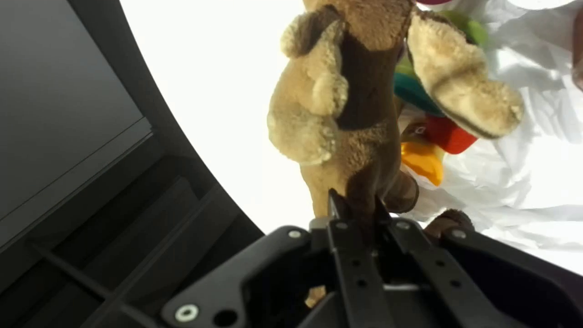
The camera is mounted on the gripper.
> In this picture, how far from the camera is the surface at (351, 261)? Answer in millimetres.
About 98 millimetres
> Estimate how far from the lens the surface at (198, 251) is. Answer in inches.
About 47.7 inches
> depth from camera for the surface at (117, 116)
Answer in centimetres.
About 160.5 centimetres
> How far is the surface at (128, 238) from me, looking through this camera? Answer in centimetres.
About 164.6 centimetres
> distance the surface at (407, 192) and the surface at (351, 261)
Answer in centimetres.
About 18.5 centimetres
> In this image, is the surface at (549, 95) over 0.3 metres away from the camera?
No
